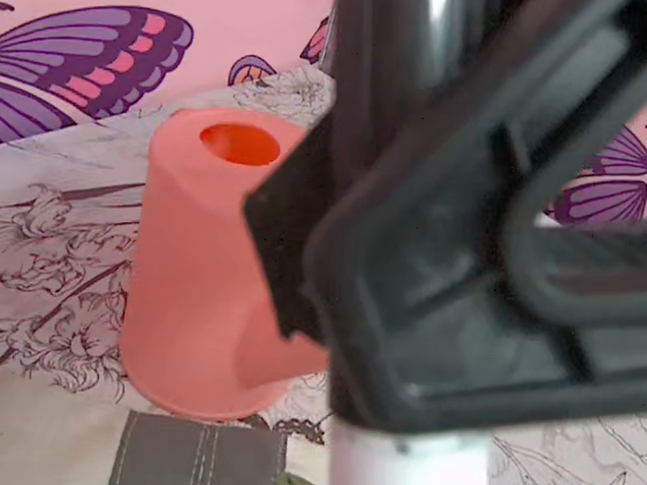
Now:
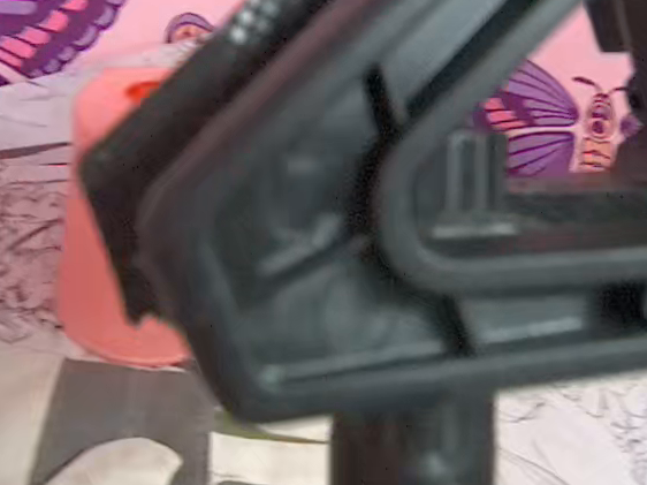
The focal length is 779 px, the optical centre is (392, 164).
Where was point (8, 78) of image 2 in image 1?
[75, 119]
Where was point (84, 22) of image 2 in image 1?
[150, 63]
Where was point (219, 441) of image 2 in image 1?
out of view
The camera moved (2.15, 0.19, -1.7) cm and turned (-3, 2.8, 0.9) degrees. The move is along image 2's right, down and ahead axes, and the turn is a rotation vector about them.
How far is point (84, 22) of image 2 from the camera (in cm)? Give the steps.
In image 1: (150, 63)
Lens distortion: small, but non-square pixels can throw off triangulation
Depth ≈ 61.4 cm
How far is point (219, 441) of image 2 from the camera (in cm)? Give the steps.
In image 1: out of view, so can't triangulate
Depth ≈ 37.3 cm
